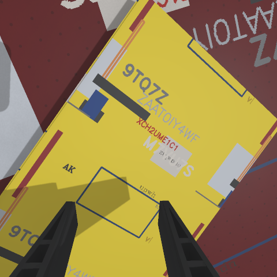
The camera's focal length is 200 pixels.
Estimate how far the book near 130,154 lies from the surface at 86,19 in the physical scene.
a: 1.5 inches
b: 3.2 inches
b
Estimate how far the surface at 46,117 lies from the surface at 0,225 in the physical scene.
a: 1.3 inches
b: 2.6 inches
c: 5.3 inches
b
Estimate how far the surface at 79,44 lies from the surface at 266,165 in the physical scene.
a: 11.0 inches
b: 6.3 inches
b
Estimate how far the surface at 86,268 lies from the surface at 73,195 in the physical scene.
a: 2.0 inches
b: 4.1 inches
a
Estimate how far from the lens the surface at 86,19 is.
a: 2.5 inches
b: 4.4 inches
b
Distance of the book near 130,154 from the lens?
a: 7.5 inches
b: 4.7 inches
b
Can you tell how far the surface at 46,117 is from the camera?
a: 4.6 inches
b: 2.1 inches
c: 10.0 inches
a
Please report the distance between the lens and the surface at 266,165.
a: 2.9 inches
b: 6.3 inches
b
